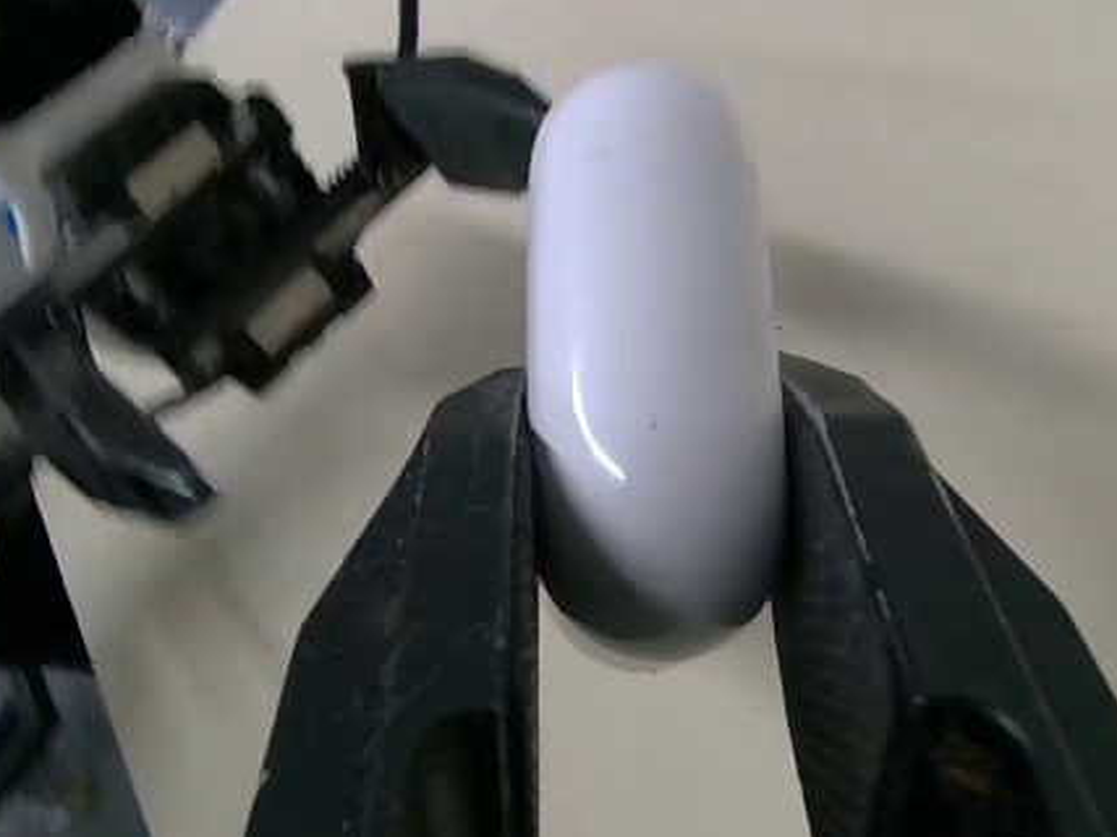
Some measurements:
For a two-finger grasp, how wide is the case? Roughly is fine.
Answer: About 20 mm
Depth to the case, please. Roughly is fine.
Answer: About 81 mm
